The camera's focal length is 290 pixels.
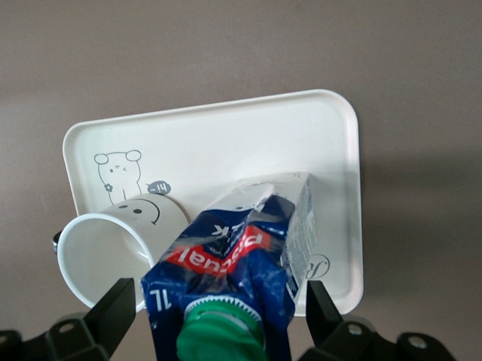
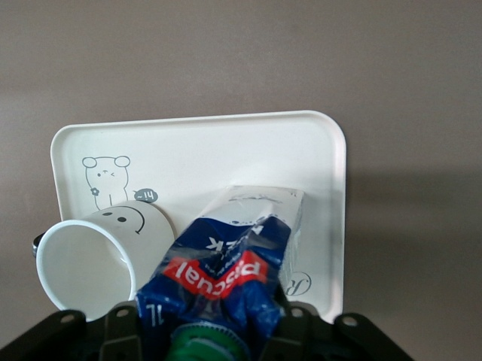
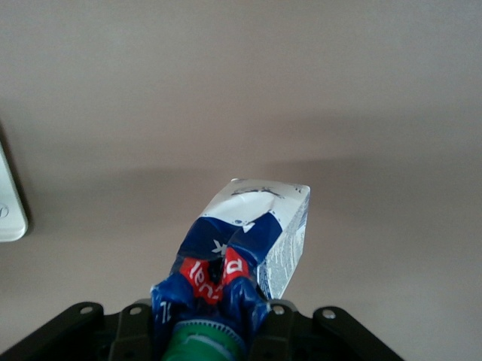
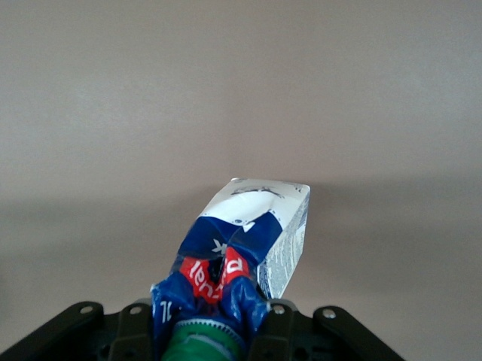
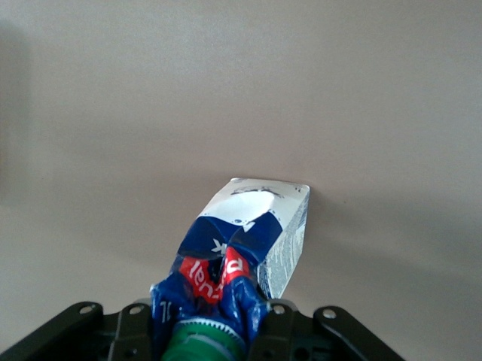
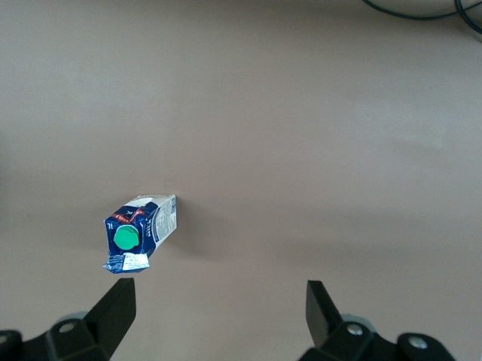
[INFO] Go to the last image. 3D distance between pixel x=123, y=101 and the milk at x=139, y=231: 28.6 cm.
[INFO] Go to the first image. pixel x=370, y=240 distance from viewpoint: 27.8 cm.
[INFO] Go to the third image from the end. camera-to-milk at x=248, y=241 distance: 14.9 cm.
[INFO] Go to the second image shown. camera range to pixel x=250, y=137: 27.8 cm.
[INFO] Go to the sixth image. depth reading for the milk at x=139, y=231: 39.8 cm.
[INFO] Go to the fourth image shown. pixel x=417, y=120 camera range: 31.7 cm.
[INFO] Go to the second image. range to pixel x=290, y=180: 27.7 cm.
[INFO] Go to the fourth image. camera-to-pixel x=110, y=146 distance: 34.3 cm.
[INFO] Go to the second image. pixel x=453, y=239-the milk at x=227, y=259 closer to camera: The milk at x=227, y=259.
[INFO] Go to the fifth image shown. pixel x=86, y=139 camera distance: 32.3 cm.
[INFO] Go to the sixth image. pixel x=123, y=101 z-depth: 55.6 cm.
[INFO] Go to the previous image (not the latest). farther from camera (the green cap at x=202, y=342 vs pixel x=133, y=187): Pixel x=133, y=187.
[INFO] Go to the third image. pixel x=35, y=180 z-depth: 44.7 cm.
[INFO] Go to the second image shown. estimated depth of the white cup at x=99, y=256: 31.3 cm.
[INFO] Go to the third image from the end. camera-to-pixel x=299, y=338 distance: 10.3 cm.
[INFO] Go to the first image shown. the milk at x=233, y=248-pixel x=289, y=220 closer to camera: The milk at x=233, y=248.
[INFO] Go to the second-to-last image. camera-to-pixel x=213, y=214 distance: 16.5 cm.
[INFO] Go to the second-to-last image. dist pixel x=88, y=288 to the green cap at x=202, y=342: 33.5 cm.
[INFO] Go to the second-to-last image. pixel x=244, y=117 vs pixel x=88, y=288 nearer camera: Pixel x=244, y=117.
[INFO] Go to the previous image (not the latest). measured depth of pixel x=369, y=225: 27.2 cm.
